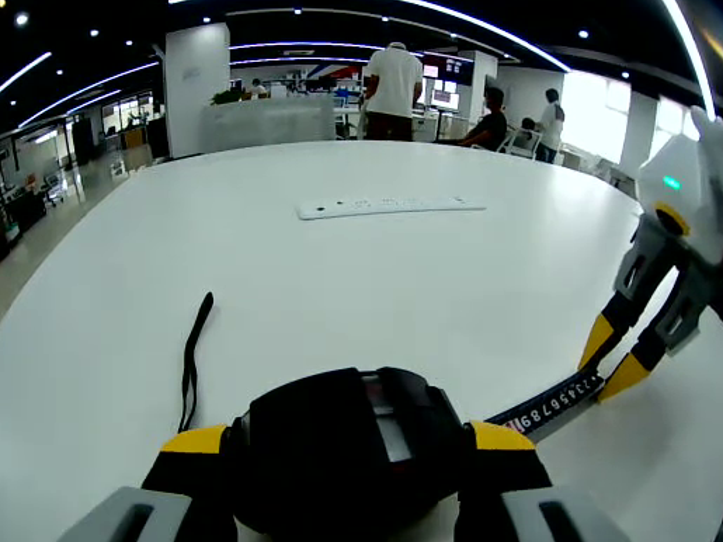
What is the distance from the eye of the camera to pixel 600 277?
308 mm

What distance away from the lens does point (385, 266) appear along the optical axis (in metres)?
0.284

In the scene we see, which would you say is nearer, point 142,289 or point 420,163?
point 142,289

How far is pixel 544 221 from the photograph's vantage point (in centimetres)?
45.3

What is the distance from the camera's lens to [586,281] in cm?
29.4

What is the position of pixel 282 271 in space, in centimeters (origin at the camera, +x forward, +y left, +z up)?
(26.7, 7.3, 0.0)

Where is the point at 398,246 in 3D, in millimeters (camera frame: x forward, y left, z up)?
(319, -39, 27)

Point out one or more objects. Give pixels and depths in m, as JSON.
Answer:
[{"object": "black rounded tape-measure case", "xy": [343, 464], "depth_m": 0.069}]

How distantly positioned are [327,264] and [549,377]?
21.7cm

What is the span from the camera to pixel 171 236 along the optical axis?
319 millimetres

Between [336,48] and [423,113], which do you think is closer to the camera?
[423,113]

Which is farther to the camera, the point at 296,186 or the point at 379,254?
the point at 296,186

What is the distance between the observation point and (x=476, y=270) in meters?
0.291

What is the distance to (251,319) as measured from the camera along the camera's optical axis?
21.1 centimetres

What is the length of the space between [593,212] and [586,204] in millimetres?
79

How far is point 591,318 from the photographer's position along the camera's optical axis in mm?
235

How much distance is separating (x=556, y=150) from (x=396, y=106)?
2911mm

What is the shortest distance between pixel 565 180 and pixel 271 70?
654.9 cm
